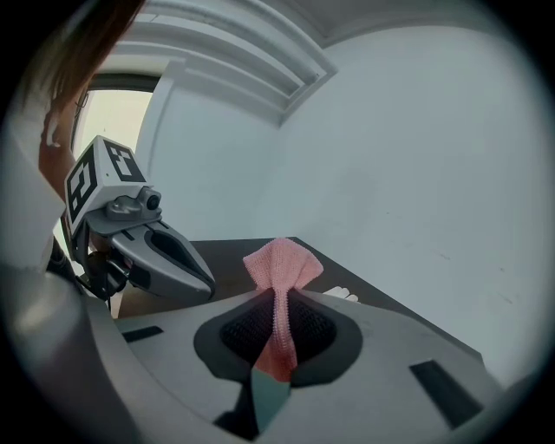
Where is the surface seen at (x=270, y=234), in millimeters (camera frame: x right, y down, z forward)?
(-79, 101, 1119)

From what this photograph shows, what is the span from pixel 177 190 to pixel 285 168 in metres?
0.868

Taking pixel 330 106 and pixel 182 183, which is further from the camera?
pixel 182 183

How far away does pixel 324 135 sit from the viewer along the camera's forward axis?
0.747 m

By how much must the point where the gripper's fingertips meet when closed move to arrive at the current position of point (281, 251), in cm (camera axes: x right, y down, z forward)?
(0.9, -2.7, 1.0)

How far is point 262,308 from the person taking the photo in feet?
0.261

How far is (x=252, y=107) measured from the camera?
0.912 metres

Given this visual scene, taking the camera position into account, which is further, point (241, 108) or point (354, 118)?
point (241, 108)

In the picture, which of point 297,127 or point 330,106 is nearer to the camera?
point 330,106

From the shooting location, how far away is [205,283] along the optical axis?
0.359ft

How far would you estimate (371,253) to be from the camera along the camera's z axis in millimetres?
524

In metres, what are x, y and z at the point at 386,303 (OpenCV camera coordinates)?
(0.423, 0.317, 0.383)

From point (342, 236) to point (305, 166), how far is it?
53.8 centimetres

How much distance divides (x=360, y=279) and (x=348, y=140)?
73.9 cm

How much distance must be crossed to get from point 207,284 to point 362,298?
20.64 inches

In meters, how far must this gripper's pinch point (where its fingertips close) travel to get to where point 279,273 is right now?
0.012

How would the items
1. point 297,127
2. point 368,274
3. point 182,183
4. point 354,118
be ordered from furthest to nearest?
point 297,127
point 182,183
point 354,118
point 368,274

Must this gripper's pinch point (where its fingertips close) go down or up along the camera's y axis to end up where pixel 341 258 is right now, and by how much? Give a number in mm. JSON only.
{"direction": "down", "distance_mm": 136}

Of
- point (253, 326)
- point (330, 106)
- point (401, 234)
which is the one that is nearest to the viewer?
point (253, 326)

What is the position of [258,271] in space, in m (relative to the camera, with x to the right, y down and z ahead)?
(-0.020, 0.048, 0.123)

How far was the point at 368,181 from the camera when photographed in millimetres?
549

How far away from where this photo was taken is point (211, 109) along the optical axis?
748 millimetres

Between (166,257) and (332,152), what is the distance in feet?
2.866

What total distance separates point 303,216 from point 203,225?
82.7cm

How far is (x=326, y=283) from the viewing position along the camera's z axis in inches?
18.03

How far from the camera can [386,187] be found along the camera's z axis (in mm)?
488

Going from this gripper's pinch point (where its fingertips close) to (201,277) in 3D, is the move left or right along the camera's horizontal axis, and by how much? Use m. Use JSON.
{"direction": "left", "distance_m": 0.068}
